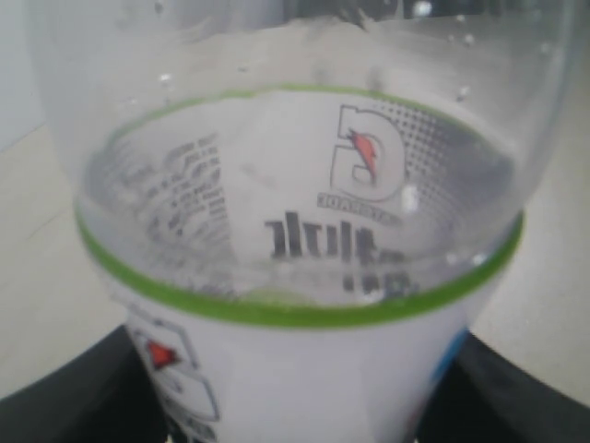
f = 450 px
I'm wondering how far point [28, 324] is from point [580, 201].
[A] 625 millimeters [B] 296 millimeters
B
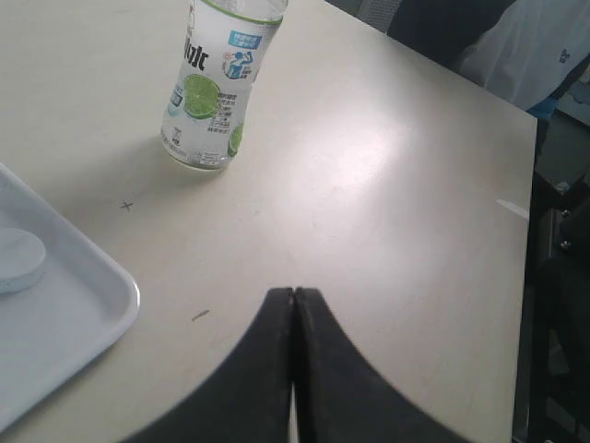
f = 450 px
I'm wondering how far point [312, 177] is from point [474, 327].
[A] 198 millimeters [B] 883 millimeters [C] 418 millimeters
A
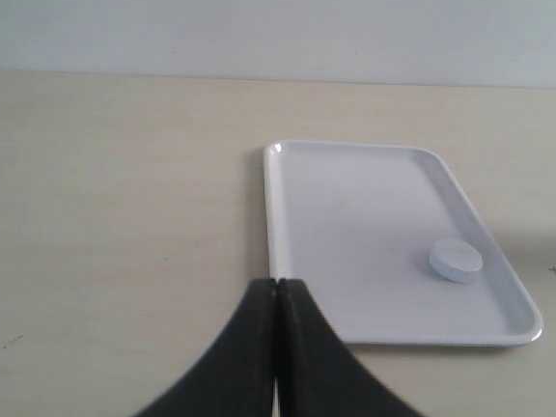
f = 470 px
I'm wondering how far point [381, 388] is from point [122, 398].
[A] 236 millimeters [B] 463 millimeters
A
